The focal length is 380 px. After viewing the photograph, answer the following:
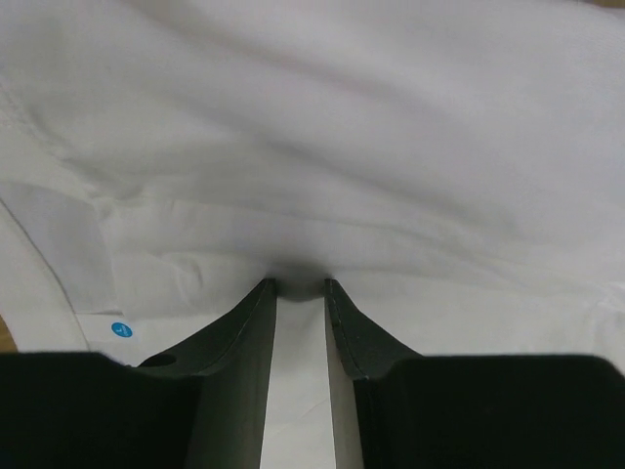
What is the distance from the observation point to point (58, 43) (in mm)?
107

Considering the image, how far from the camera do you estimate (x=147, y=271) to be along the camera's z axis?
0.146 m

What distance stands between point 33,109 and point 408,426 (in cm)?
13.7

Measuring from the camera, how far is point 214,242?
0.142 meters

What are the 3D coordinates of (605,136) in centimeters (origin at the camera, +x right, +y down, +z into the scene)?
(9.8, -3.5, 12.7)

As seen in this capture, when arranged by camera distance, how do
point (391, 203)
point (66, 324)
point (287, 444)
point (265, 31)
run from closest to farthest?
point (265, 31) → point (391, 203) → point (66, 324) → point (287, 444)

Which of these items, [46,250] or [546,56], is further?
[46,250]

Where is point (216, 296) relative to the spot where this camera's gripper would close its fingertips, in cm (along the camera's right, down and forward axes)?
(-3.4, 0.4, 0.5)

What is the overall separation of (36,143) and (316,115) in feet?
0.293

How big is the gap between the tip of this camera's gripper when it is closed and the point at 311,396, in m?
0.068

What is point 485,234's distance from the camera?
0.144m

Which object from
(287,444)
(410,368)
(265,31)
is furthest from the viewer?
(287,444)

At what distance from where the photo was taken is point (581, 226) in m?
0.145

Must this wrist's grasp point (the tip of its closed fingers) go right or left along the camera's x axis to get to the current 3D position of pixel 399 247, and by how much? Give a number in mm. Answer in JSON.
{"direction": "right", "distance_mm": 38}

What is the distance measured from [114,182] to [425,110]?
0.105 meters

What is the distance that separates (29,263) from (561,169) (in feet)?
0.642

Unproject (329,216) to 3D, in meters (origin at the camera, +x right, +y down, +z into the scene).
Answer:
(0.005, -0.008, 0.136)

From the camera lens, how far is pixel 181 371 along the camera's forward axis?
64mm

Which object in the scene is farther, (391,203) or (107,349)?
(107,349)

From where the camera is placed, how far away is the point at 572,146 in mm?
128

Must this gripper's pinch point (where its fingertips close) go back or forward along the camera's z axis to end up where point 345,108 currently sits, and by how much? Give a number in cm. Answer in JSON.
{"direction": "back", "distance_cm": 3.1}

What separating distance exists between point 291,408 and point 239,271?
84 millimetres

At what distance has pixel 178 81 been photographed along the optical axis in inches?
4.49

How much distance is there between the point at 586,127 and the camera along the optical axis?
0.411 ft

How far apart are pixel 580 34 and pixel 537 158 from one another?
3.7cm

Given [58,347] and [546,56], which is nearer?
[546,56]

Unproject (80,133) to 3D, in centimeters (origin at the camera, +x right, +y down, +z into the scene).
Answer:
(-7.4, -3.3, 11.9)
